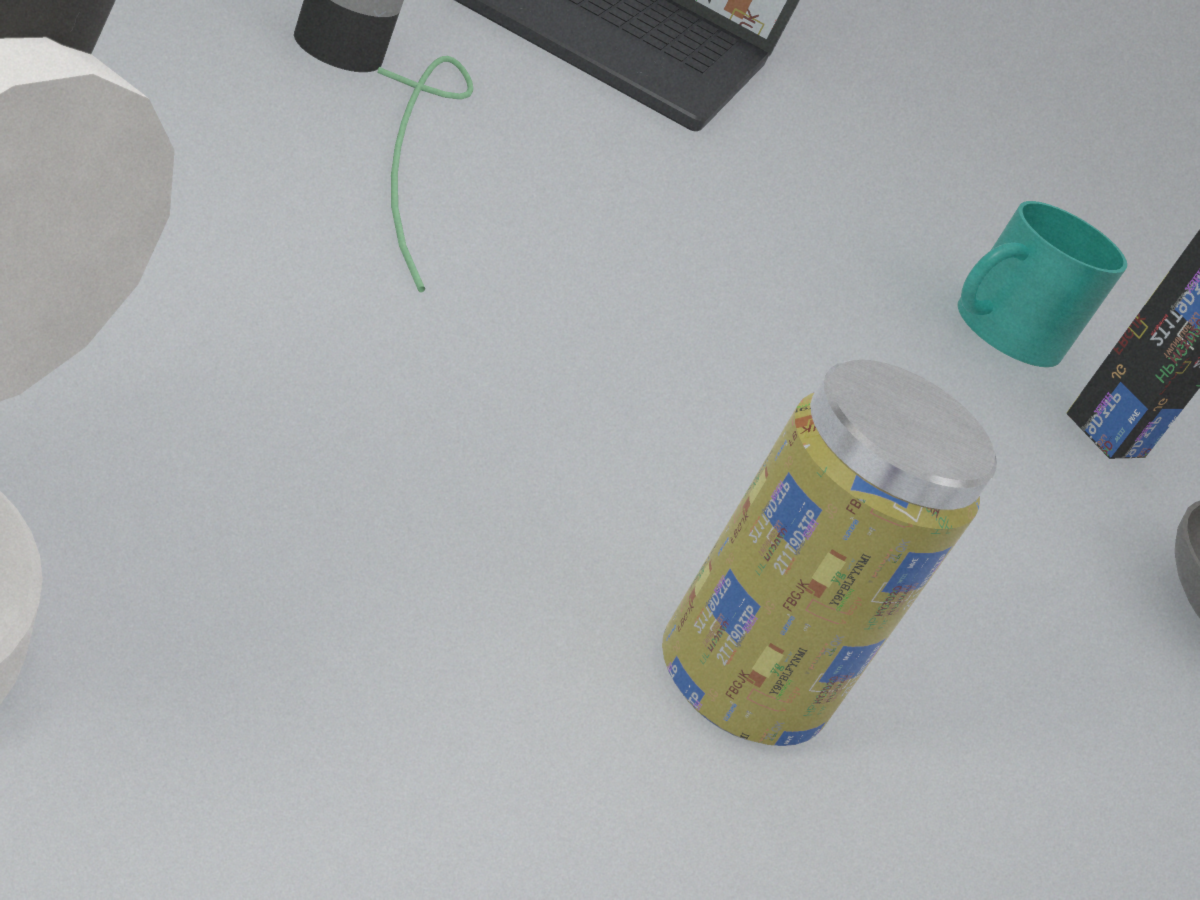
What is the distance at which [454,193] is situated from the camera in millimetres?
904

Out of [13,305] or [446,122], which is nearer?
[13,305]

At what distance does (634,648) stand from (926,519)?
15.3cm

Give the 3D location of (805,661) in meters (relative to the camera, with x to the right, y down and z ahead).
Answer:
(0.082, 0.084, 0.600)

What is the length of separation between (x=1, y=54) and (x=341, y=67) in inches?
25.10

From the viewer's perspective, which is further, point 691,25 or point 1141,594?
point 691,25

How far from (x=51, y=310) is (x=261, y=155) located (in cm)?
46.3

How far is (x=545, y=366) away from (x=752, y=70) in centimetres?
54.0

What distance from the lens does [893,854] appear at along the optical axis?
2.027 ft

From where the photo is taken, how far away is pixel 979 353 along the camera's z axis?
3.346 ft

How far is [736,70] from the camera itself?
1223 mm

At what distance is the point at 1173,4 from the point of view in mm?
2195

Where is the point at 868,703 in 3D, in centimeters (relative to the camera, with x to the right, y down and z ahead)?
(12.2, 11.5, 68.6)

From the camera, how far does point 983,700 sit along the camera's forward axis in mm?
722

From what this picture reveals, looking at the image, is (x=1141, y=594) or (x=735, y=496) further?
(x=1141, y=594)

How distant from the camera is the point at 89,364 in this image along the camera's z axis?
656 millimetres

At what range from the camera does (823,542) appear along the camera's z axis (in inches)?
22.45
